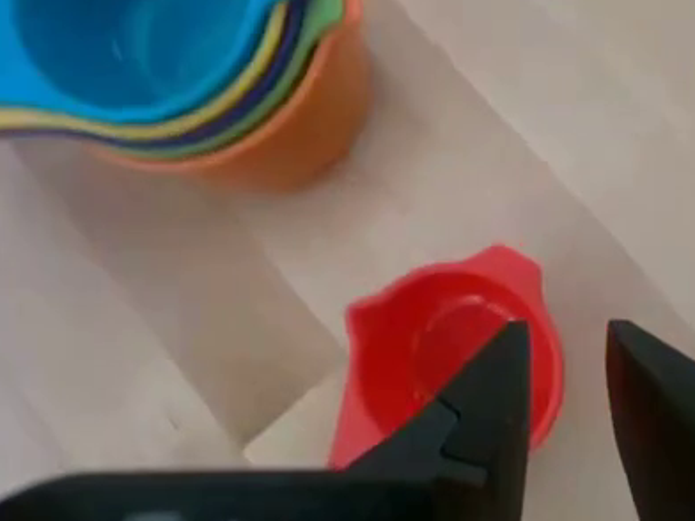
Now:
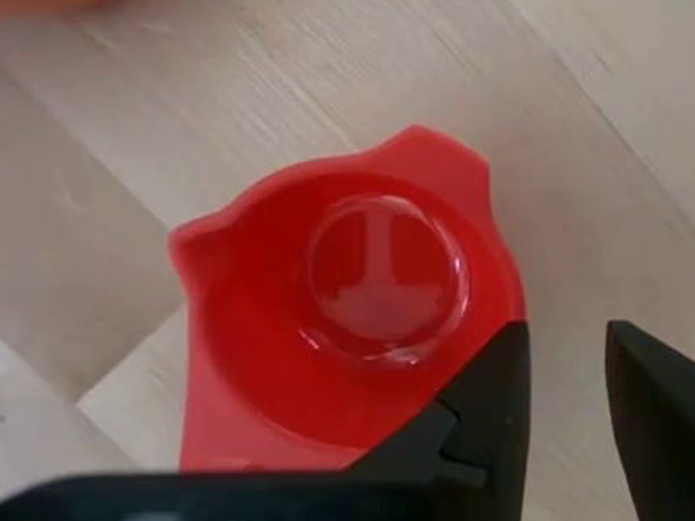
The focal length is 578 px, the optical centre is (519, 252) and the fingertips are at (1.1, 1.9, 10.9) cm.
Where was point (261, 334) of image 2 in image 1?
[388, 388]
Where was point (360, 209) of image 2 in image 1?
[462, 305]
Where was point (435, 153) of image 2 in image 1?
[508, 259]
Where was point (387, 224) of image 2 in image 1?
[478, 316]
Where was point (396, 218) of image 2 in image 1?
[484, 312]
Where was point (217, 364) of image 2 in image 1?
[364, 401]
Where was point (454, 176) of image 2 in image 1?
[520, 274]
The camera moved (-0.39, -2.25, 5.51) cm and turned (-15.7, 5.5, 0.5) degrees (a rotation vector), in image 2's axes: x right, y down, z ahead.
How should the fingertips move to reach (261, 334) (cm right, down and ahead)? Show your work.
Same point in image 1: (388, 388)
Lens distortion: small
Corrected for the turn = (388, 388) rotated by (15.7, -5.5, -0.5) degrees = (333, 230)
Disparity in y = 230 - 334 = -104 px
Pixels from centre = 230 - 252 = -22 px
Depth = (focal length * move down - pixels from centre * move ahead) / disparity = (578 * (-2.25) - (-22) * 5.51) / (-104) = (-1300.5 - (-121.22)) / (-104) = -1179.28 / (-104) = 11.3 cm
Right of the camera = (x - centre x) * depth / focal length = (261 - 519) * 11.3 / 578 = -5.0 cm
Down from the camera = (y - centre y) * depth / focal length = (334 - 252) * 11.3 / 578 = 1.6 cm
Offset = (right, down, depth) - fingertips = (-5.0, 1.6, 11.3) - (1.1, 1.9, 10.9) = (-6.1, -0.3, 0.4) cm
Would closing now pinch that exact spot? no
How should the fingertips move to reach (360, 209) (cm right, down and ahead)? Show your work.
Same point in image 1: (462, 305)
Lens distortion: small
Corrected for the turn = (462, 305) rotated by (15.7, -5.5, -0.5) degrees = (404, 146)
Disparity in y = 146 - 209 = -63 px
Pixels from centre = 146 - 252 = -106 px
Depth = (focal length * move down - pixels from centre * move ahead) / disparity = (578 * (-2.25) - (-106) * 5.51) / (-63) = (-1300.5 - (-584.06)) / (-63) = -716.44 / (-63) = 11.4 cm
Right of the camera = (x - centre x) * depth / focal length = (360 - 519) * 11.4 / 578 = -3.1 cm
Down from the camera = (y - centre y) * depth / focal length = (209 - 252) * 11.4 / 578 = -0.8 cm
Offset = (right, down, depth) - fingertips = (-3.1, -0.8, 11.4) - (1.1, 1.9, 10.9) = (-4.2, -2.7, 0.5) cm
Would closing now pinch that exact spot? no
